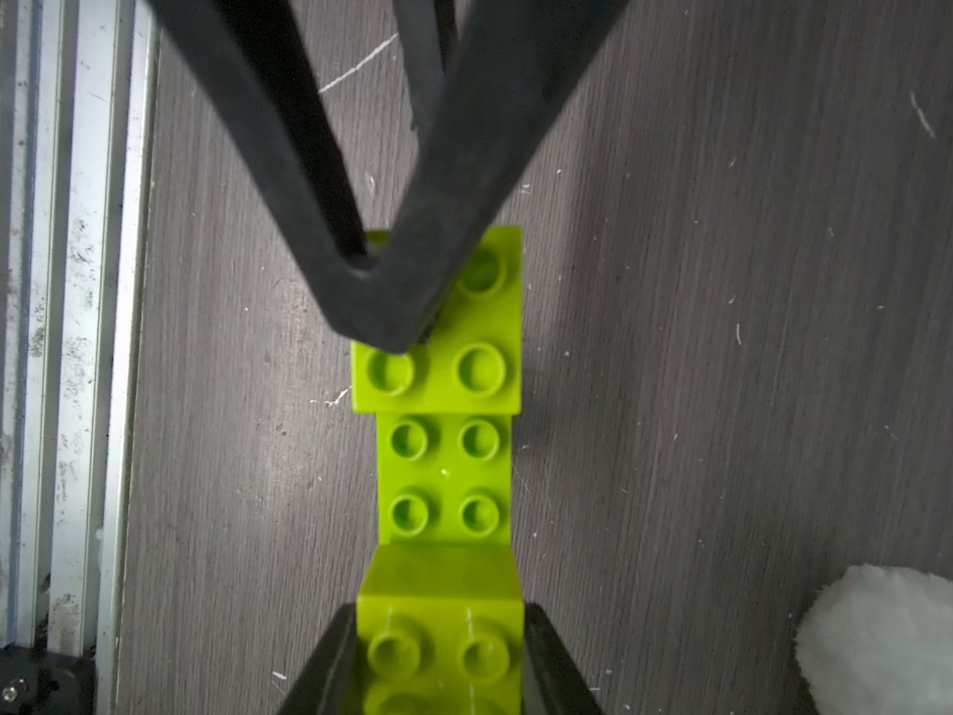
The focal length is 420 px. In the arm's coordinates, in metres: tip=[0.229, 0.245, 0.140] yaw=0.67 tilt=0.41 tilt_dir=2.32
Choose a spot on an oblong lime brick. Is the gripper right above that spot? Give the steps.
Oblong lime brick: at (444, 475)
Where the gripper would land: (459, 469)
Gap right in the image ≈ -0.001 m
Gap up in the image ≈ 0.030 m
Image right, in the arm's axes = (cos(yaw), sin(yaw)) = (cos(0.67), sin(0.67)) = (0.784, 0.621)
Image up, in the arm's axes = (-sin(yaw), cos(yaw)) = (-0.621, 0.784)
Move = gap right * image right + gap up * image up = -0.001 * (0.784, 0.621) + 0.030 * (-0.621, 0.784) = (-0.019, 0.023) m
Target = tip + move = (0.229, 0.245) + (-0.019, 0.023) = (0.210, 0.268) m
Length of the move = sqrt((-0.019)^2 + 0.023^2) = 0.030 m
Lined up (within 0.02 m)? 0.030 >= 0.02, so no
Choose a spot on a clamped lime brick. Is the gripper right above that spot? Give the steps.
Clamped lime brick: at (441, 656)
Where the gripper would land: (459, 469)
Gap right in the image ≈ -0.001 m
Gap up in the image ≈ 0.003 m
Image right, in the arm's axes = (cos(yaw), sin(yaw)) = (cos(0.67), sin(0.67)) = (0.784, 0.621)
Image up, in the arm's axes = (-sin(yaw), cos(yaw)) = (-0.621, 0.784)
Move = gap right * image right + gap up * image up = -0.001 * (0.784, 0.621) + 0.003 * (-0.621, 0.784) = (-0.003, 0.002) m
Target = tip + move = (0.229, 0.245) + (-0.003, 0.002) = (0.226, 0.247) m
Length of the move = sqrt((-0.003)^2 + 0.002^2) = 0.004 m
Lined up (within 0.02 m)? 0.004 < 0.02, so yes
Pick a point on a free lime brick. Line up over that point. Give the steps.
Free lime brick: at (491, 367)
Where the gripper would land: (459, 469)
Gap right in the image ≈ 0.008 m
Gap up in the image ≈ 0.054 m
Image right, in the arm's axes = (cos(yaw), sin(yaw)) = (cos(0.67), sin(0.67)) = (0.784, 0.621)
Image up, in the arm's axes = (-sin(yaw), cos(yaw)) = (-0.621, 0.784)
Move = gap right * image right + gap up * image up = 0.008 * (0.784, 0.621) + 0.054 * (-0.621, 0.784) = (-0.027, 0.047) m
Target = tip + move = (0.229, 0.245) + (-0.027, 0.047) = (0.202, 0.292) m
Length of the move = sqrt((-0.027)^2 + 0.047^2) = 0.054 m
Lined up already (within 0.02 m)? 0.054 >= 0.02, so no
